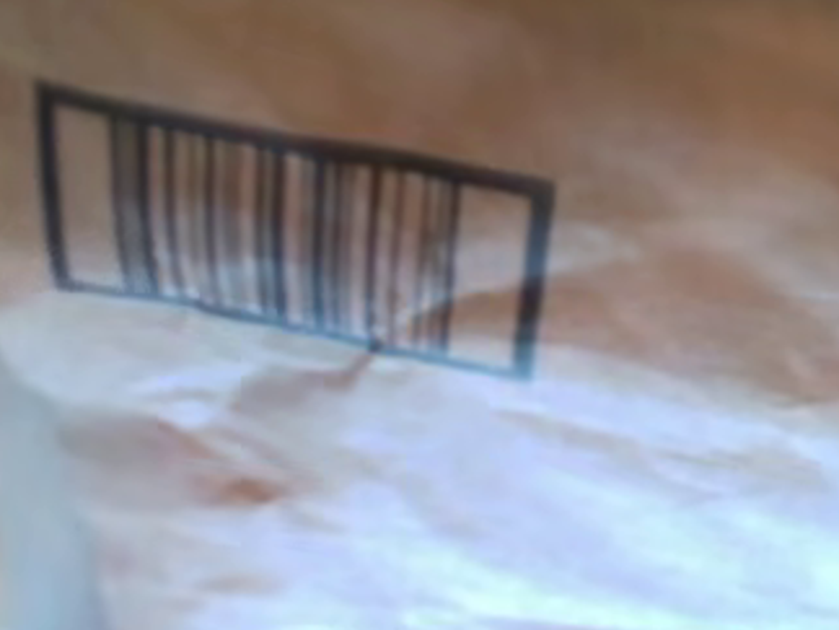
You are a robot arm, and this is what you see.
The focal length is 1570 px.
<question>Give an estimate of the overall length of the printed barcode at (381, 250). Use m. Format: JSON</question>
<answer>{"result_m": 0.076}</answer>
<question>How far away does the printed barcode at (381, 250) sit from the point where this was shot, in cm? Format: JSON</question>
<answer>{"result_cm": 22.8}</answer>
